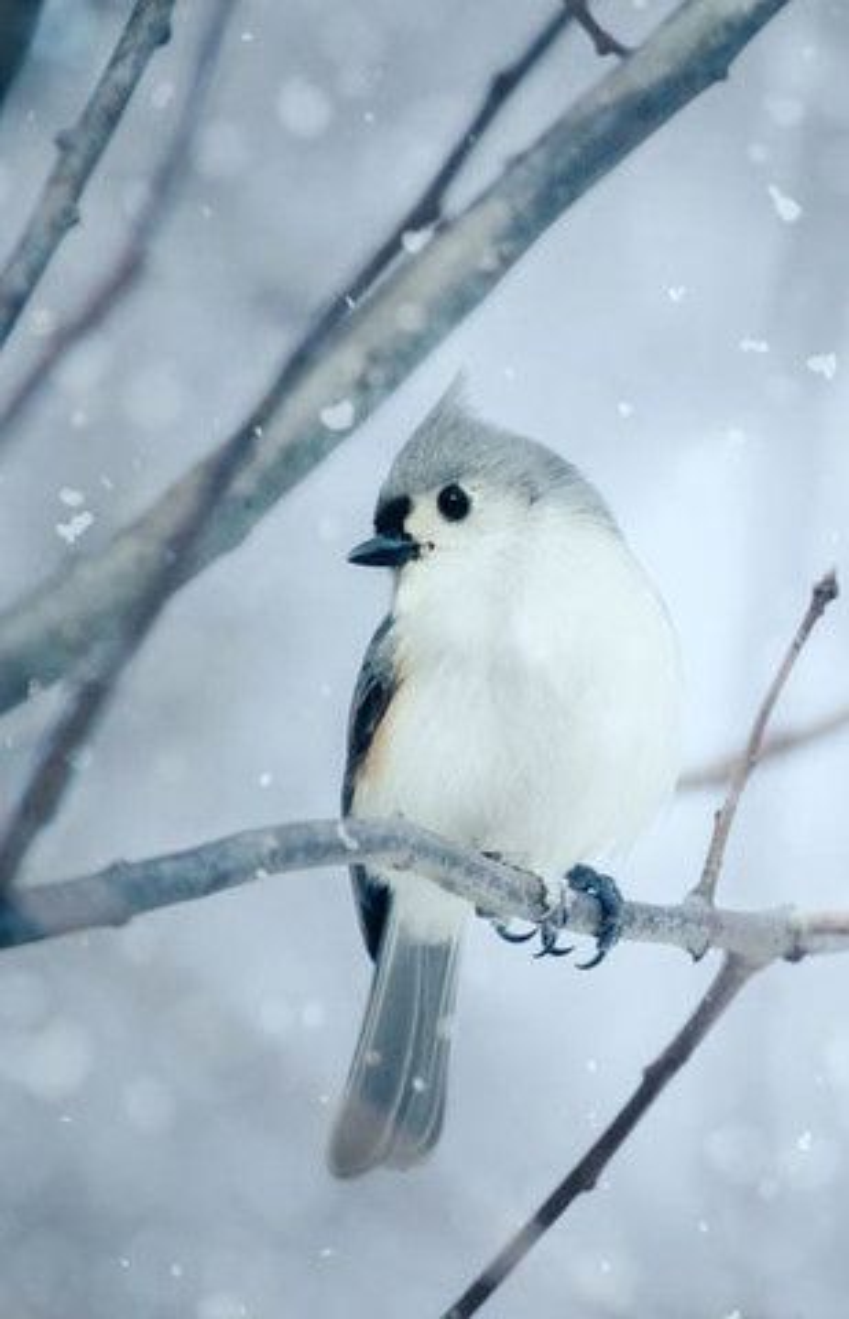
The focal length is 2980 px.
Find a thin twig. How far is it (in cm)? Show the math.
Position in the image: (756, 737)
Endpoints: (696, 897), (828, 572)
Apparent span = √((828 − 696)² + (897 − 572)²) = 351 px
Physical span ≈ 6.2 cm
Depth = focal length × physical span / apparent span = 2980 × 6.2 / 351 = 52.6 cm
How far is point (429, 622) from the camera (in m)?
0.644
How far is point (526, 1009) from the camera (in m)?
0.764
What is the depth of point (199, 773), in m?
0.768
